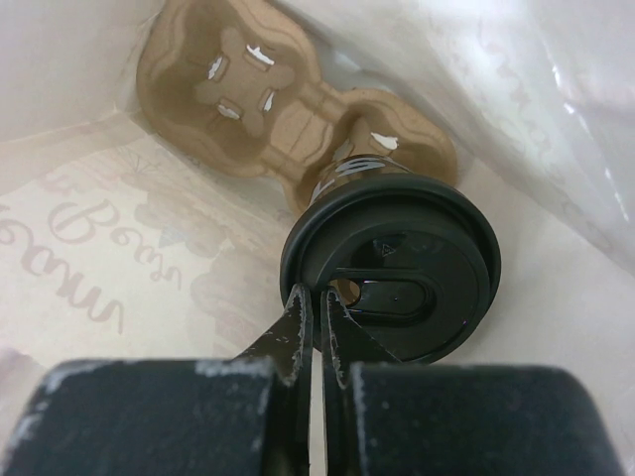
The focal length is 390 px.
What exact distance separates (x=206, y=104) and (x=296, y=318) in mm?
235

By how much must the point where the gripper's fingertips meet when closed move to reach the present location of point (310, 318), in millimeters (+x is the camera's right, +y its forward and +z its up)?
(-1, -41, -2)

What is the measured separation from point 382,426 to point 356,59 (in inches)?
10.99

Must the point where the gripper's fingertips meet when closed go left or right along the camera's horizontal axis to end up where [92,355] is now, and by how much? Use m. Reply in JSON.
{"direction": "left", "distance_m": 0.073}

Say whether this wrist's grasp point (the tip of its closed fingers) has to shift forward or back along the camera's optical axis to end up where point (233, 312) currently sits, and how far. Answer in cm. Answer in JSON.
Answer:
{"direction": "forward", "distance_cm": 2.6}

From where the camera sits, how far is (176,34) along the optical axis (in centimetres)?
27.0

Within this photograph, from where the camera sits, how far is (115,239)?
0.167 m

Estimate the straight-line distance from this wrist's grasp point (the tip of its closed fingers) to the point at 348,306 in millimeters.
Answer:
14

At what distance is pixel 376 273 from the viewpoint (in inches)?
5.57

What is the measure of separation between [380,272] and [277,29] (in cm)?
20.8

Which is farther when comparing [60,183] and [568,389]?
[60,183]

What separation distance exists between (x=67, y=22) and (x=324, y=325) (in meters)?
0.172

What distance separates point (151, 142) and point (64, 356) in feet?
0.611

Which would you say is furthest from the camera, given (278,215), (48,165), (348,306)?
(278,215)

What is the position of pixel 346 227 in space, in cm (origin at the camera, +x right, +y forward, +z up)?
(0.9, 13.6, 0.5)

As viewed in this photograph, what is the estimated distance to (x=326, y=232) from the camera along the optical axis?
0.141 m

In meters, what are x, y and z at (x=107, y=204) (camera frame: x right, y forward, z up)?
(-0.099, 0.179, 0.017)

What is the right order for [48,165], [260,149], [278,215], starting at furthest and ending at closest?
1. [278,215]
2. [260,149]
3. [48,165]

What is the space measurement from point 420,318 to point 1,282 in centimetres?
14.7

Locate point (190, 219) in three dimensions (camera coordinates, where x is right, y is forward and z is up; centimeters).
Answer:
(-7.0, 21.0, 1.2)

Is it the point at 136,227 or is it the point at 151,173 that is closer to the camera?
the point at 136,227

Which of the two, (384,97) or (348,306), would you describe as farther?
(384,97)

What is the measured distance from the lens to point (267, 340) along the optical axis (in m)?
0.091

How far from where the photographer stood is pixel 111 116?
0.246m

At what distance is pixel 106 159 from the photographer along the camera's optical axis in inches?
8.23

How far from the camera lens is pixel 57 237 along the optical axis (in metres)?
0.150

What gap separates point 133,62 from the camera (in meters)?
0.242
